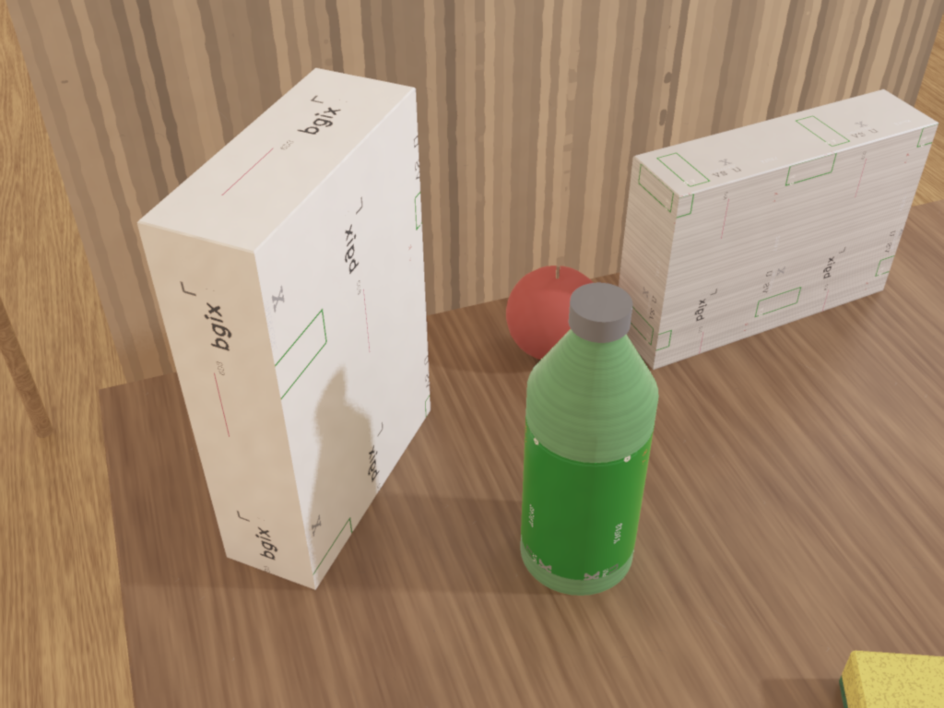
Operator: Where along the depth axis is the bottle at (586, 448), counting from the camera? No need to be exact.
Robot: 51 centimeters.
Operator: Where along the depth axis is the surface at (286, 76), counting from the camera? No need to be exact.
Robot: 94 centimeters.
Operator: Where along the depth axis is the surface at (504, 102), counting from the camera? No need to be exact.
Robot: 103 centimeters.
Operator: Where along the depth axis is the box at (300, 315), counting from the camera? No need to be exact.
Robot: 49 centimeters.
